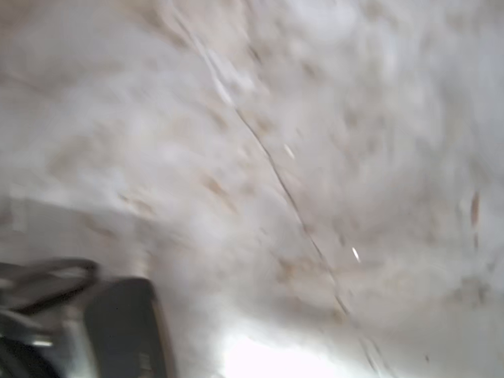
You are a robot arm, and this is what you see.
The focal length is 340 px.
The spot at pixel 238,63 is 0 mm above the counter.
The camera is 118 mm above the counter.
